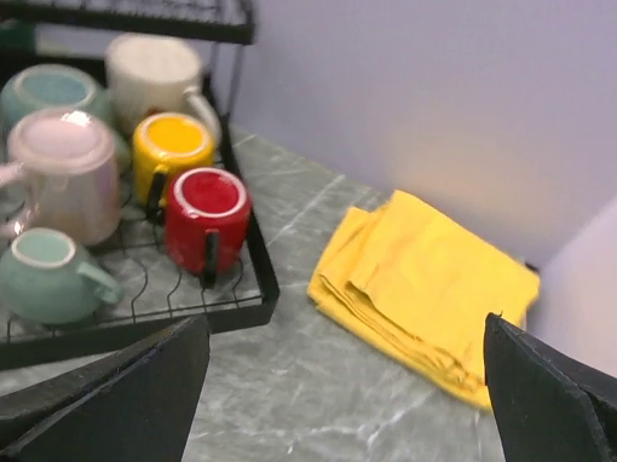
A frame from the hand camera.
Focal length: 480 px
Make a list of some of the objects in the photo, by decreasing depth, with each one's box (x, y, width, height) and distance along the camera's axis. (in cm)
1. yellow cloth: [307, 191, 231, 217]; 62.2 cm
2. white mug: [105, 34, 116, 110]; 52.7 cm
3. yellow mug: [133, 112, 82, 106]; 51.0 cm
4. red mug: [165, 167, 87, 120]; 47.9 cm

